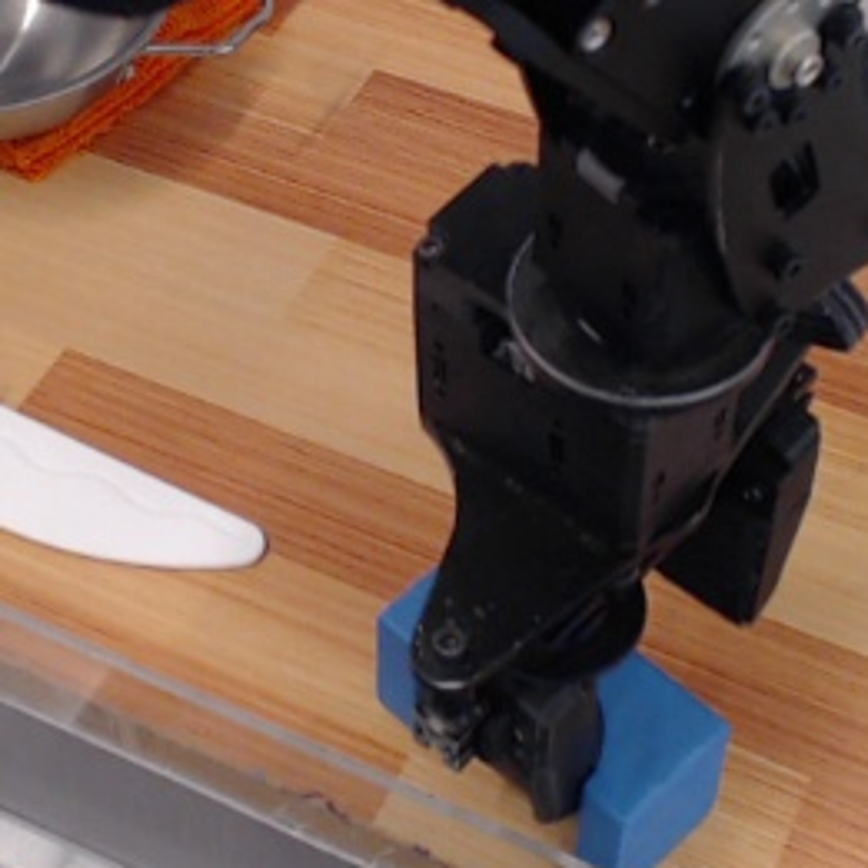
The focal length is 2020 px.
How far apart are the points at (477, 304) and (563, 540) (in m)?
0.045
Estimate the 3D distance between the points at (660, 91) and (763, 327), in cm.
5.7
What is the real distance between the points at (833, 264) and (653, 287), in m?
0.027
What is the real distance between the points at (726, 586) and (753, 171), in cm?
15.5
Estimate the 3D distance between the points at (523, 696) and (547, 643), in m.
0.013
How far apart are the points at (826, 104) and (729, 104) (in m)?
0.020
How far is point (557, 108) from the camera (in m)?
0.278
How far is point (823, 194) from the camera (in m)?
0.265
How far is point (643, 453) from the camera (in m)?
0.302
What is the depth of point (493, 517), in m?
0.329
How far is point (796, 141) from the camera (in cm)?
25.2
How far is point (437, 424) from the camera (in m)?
0.340
